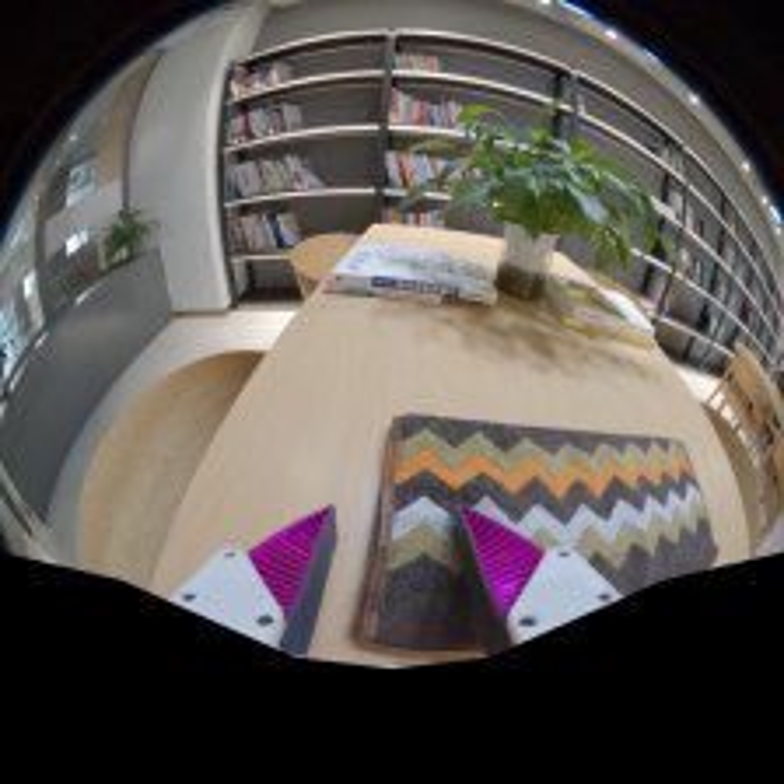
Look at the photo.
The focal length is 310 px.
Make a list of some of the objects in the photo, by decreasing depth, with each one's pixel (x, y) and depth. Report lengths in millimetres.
- stacked book: [253, 232]; 1756 mm
- stacked book: [390, 215]; 1634 mm
- stacked book: [292, 173]; 1450 mm
- stacked book: [404, 169]; 1442 mm
- wooden chair: [313, 260]; 774 mm
- stacked book: [386, 271]; 460 mm
- stacked book: [582, 306]; 422 mm
- potted green plant: [544, 187]; 271 mm
- folded zigzag patterned cloth: [631, 505]; 181 mm

